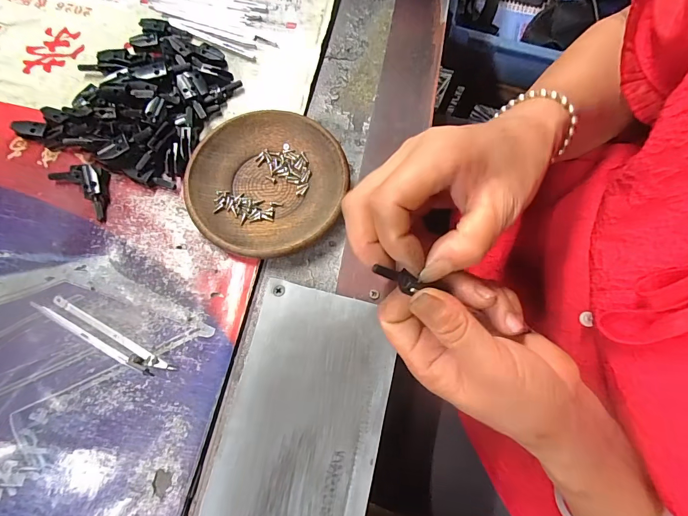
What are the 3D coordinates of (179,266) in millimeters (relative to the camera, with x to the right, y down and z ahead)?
(-115, 6, 261)

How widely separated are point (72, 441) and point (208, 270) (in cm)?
13.1

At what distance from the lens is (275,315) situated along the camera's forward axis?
251 millimetres

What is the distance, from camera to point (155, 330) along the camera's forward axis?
0.251 meters

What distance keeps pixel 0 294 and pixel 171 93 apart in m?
0.187

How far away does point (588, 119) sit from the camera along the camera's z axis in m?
0.292

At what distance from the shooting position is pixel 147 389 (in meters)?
0.240

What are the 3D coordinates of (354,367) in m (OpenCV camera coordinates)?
(0.007, 0.071, 0.242)

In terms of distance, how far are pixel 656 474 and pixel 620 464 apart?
0.055 feet

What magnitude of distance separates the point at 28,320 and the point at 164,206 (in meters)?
0.115

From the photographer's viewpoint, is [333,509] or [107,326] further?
[107,326]

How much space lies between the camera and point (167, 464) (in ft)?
0.745

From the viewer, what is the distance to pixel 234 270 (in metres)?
0.266

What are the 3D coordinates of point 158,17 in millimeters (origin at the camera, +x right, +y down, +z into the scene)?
(-162, -210, 326)

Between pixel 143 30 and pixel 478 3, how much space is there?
18.82 inches

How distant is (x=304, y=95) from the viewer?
308mm

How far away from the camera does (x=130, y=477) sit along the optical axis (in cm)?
22.5

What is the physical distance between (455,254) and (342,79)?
206 mm

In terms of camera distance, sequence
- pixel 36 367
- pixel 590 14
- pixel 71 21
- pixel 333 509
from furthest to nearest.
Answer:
pixel 590 14, pixel 71 21, pixel 36 367, pixel 333 509

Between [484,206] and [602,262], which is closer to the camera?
[484,206]

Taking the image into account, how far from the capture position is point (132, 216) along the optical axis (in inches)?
10.76

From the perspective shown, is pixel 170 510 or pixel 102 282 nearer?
pixel 170 510

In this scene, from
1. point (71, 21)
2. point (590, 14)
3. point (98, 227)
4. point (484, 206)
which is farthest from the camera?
point (590, 14)
